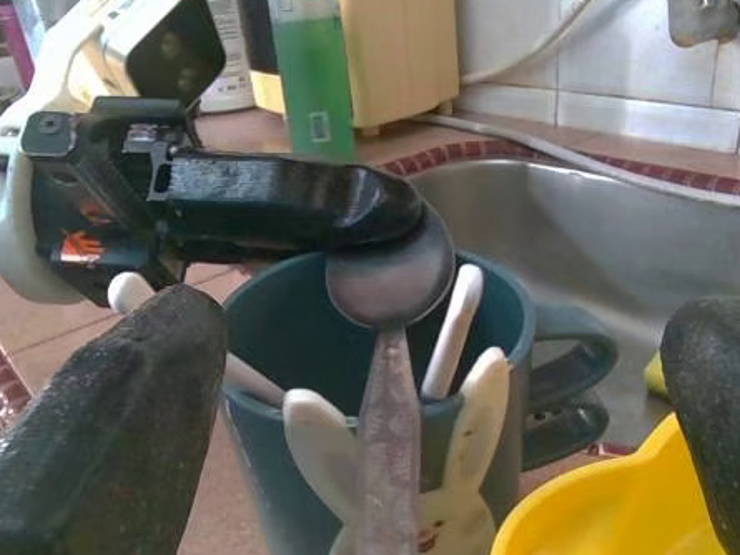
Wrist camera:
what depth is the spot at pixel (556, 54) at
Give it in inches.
Approximately 26.6 in

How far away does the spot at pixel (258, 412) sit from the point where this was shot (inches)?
Approximately 6.0 in

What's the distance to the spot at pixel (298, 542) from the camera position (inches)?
Approximately 6.9 in

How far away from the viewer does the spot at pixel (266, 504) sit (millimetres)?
Approximately 175 mm

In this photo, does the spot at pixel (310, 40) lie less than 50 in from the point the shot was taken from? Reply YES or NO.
YES

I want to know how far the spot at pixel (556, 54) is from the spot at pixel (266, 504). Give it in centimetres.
Approximately 61.9 cm

